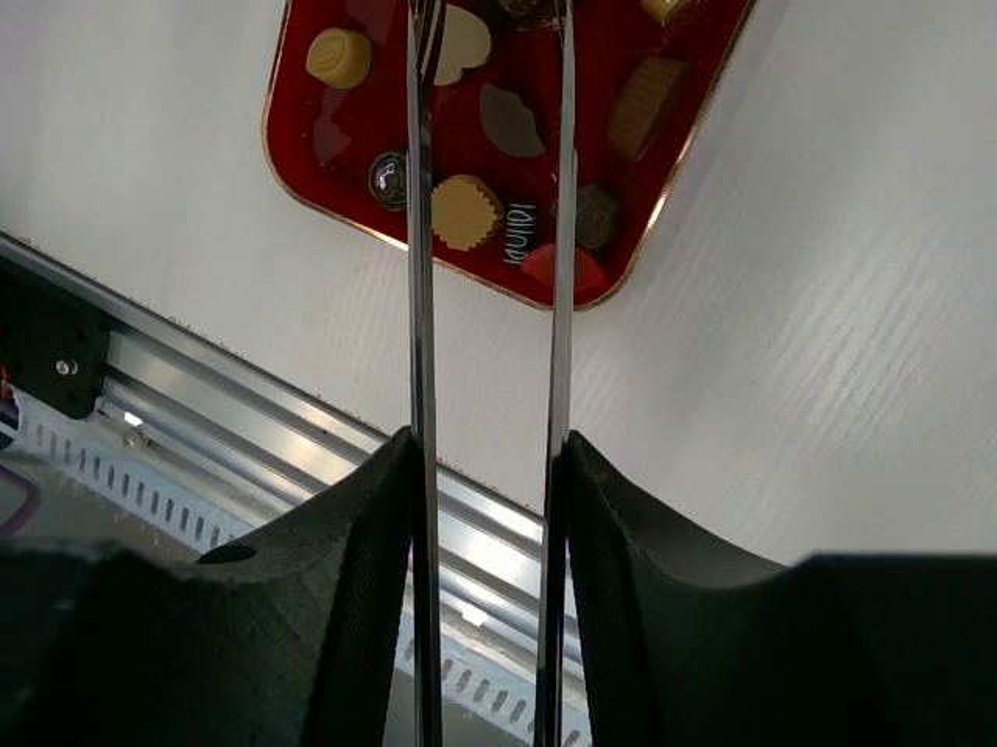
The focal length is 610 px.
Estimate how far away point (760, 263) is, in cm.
23.3
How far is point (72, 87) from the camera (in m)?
0.298
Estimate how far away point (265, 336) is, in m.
0.307
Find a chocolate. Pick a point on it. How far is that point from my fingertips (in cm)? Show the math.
Where the fingertips would meet: pixel (489, 446), depth: about 14.9 cm
Chocolate: pixel (463, 212), depth: about 24.0 cm
Ahead = object depth - fingertip depth = 24.0 - 14.9 = 9.1 cm
Right of the fingertips: about -1.2 cm
Down from the fingertips: about -8.1 cm
Total distance = sqrt(ahead^2 + right^2 + down^2) = sqrt(9.1^2 + (-1.2)^2 + (-8.1)^2) = 12.2 cm
